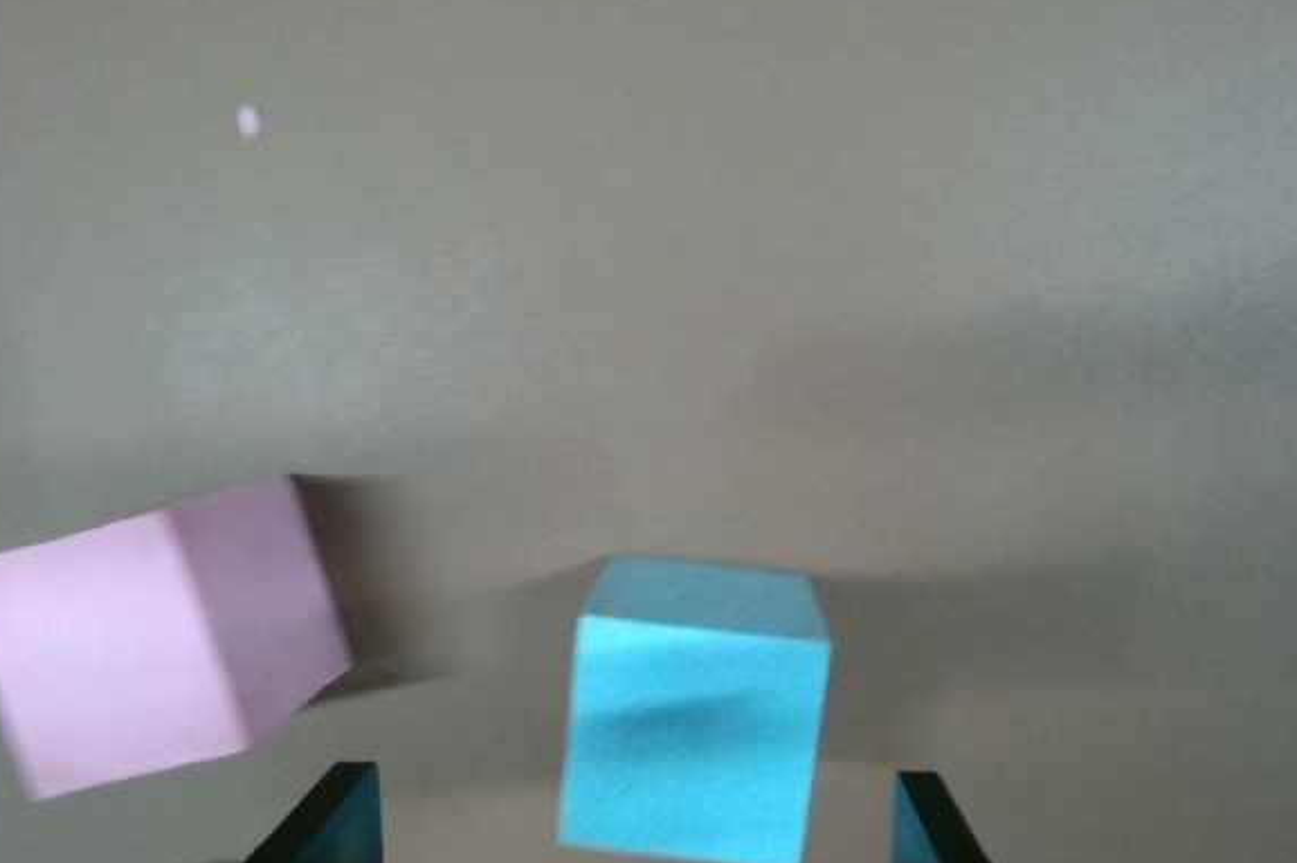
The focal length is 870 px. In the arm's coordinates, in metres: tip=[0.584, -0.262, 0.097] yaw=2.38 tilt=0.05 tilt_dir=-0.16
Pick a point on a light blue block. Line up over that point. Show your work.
Light blue block: pixel (697, 713)
Spot straight below the gripper: (657, 724)
Gap right in the image ~ 0.009 m
Gap up in the image ~ 0.003 m
Image right, in the arm's axes = (cos(yaw), sin(yaw)) = (cos(2.38), sin(2.38)) = (-0.724, 0.690)
Image up, in the arm's axes = (-sin(yaw), cos(yaw)) = (-0.690, -0.724)
Move = gap right * image right + gap up * image up = 0.009 * (-0.724, 0.690) + 0.003 * (-0.690, -0.724) = (-0.009, 0.004) m
Goal = tip + move = (0.584, -0.262) + (-0.009, 0.004) = (0.575, -0.258) m
Length of the move = sqrt((-0.009)**2 + 0.004**2) = 0.010 m
Lined up already (within 0.02 m)? 0.010 < 0.02, so yes
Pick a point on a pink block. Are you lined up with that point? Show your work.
Pink block: pixel (158, 632)
Spot straight below the gripper: (657, 724)
Gap right in the image ~ -0.123 m
Gap up in the image ~ 0.023 m
Image right, in the arm's axes = (cos(yaw), sin(yaw)) = (cos(2.38), sin(2.38)) = (-0.724, 0.690)
Image up, in the arm's axes = (-sin(yaw), cos(yaw)) = (-0.690, -0.724)
Move = gap right * image right + gap up * image up = -0.123 * (-0.724, 0.690) + 0.023 * (-0.690, -0.724) = (0.073, -0.102) m
Goal = tip + move = (0.584, -0.262) + (0.073, -0.102) = (0.657, -0.364) m
Length of the move = sqrt(0.073**2 + (-0.102)**2) = 0.125 m
Lined up (within 0.02 m)? 0.125 >= 0.02, so no
